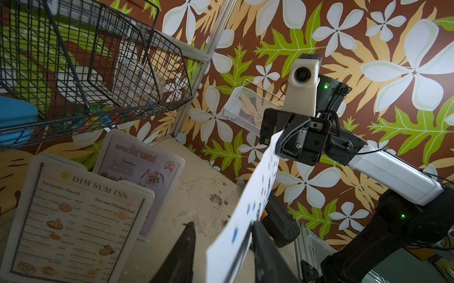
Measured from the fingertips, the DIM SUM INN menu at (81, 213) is 27.6 cm away.
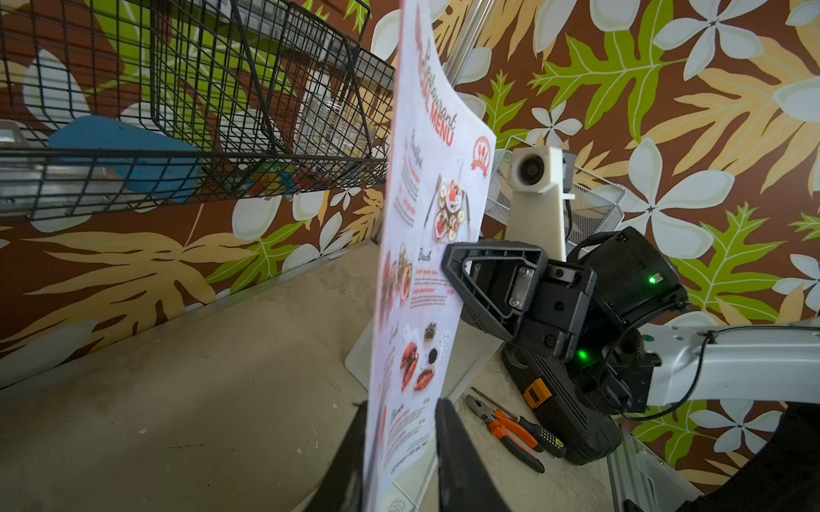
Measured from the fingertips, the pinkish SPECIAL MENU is 11.0 cm away.
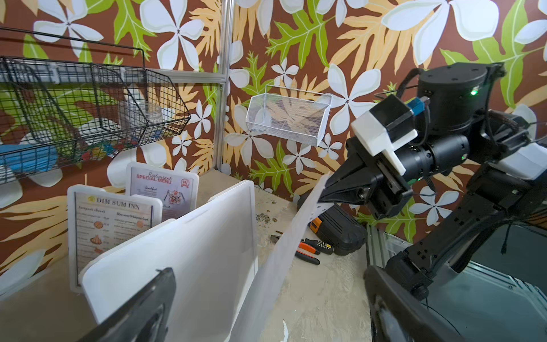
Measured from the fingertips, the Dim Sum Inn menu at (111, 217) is 41.4 cm away.
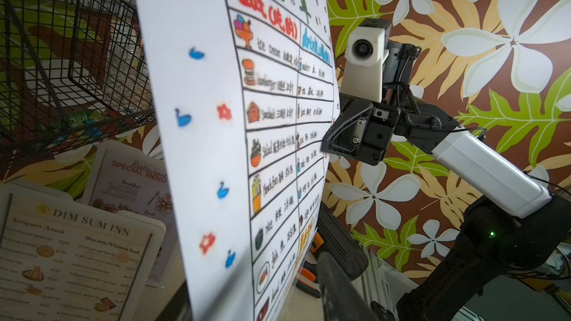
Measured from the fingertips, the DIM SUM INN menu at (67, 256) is 28.9 cm away.
